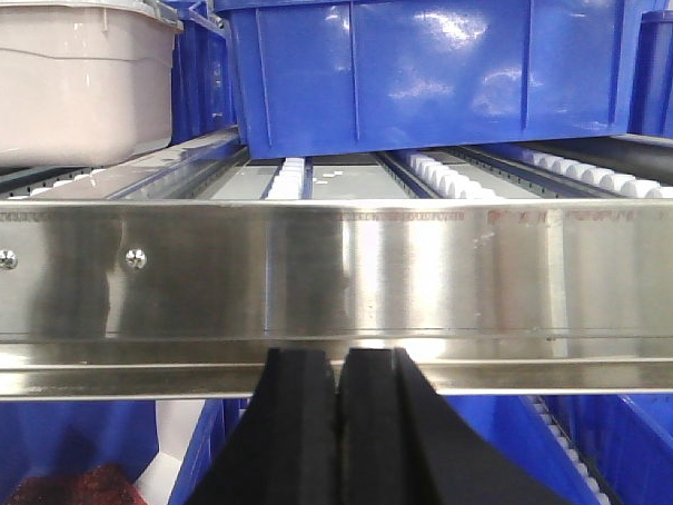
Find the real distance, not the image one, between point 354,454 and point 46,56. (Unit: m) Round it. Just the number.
0.50
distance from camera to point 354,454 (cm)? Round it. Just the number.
8
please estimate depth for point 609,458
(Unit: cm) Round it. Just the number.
83
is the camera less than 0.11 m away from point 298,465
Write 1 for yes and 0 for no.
1
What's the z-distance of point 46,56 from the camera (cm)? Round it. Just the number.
47
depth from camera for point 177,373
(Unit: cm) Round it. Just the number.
27
